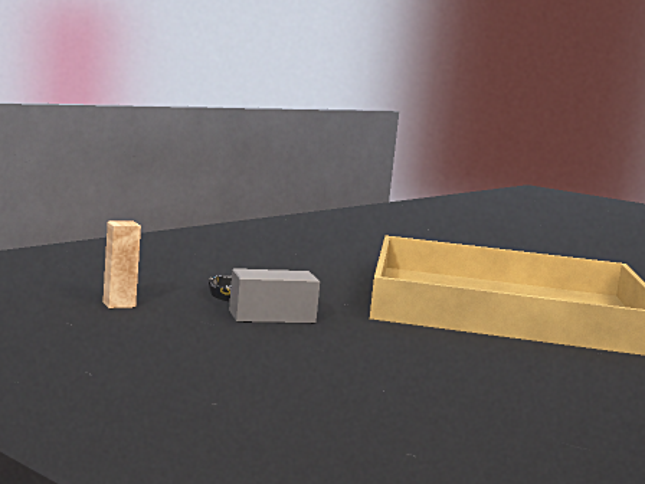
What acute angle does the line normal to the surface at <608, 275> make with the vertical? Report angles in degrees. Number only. 90
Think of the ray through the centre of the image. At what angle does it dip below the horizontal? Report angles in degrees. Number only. 11
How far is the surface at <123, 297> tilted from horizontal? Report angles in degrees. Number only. 90
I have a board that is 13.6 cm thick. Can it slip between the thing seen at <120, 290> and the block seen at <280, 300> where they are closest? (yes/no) no
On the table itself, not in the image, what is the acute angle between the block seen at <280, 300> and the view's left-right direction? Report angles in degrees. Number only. 16
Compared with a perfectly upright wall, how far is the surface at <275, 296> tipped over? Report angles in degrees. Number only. 0
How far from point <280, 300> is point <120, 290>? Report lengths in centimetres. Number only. 12.2
